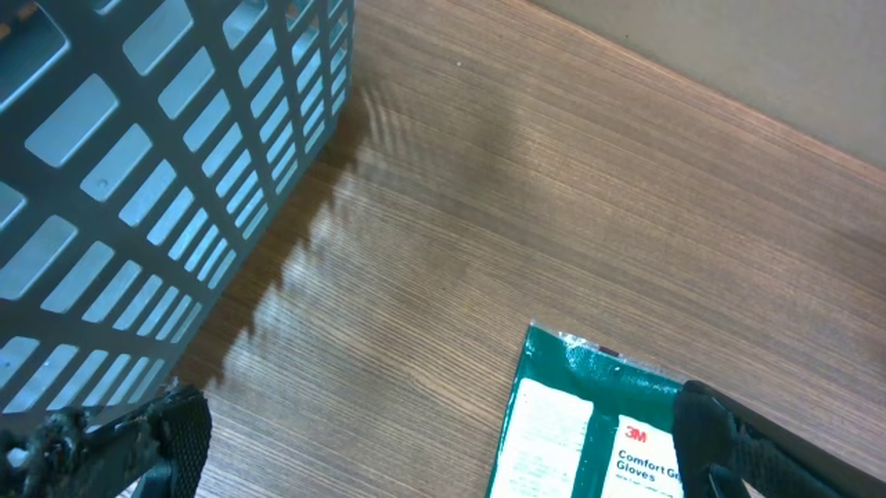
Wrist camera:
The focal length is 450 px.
Using the gripper's own axes, the move from the fingertips to the package at (586, 443) is 9.6 cm right, 18.0 cm down and 14.5 cm forward.
Pointing the fingers straight at the grey basket at (173, 97) calls for a shift of 9.5 cm left and 5.1 cm up.
To be level with the grey basket at (173, 97), the gripper must still advance 9.4 cm.
